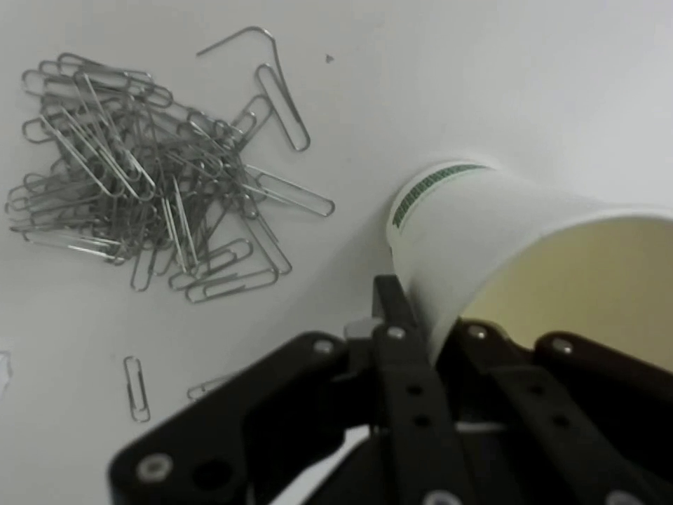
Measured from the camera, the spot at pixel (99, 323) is 25.8 centimeters away.
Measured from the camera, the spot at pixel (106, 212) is 22.6 centimeters away.
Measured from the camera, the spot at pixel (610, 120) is 21.5 centimeters away.
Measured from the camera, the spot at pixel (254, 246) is 23.8 centimeters away.
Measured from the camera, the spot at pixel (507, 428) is 9.7 centimeters away.
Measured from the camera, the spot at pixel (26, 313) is 25.4 centimeters away.
